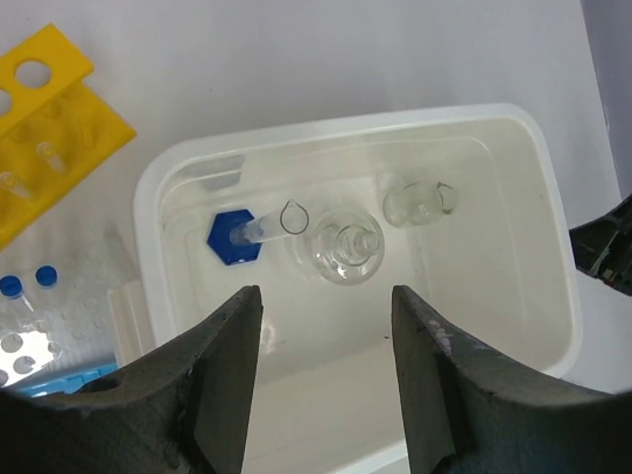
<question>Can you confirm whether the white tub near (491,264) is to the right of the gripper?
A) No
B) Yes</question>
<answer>B)</answer>
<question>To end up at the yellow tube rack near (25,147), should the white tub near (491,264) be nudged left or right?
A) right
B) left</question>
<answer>B)</answer>
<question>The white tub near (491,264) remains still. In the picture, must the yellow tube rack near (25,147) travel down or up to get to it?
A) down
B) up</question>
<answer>A)</answer>
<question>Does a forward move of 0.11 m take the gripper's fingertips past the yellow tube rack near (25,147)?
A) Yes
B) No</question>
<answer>B)</answer>
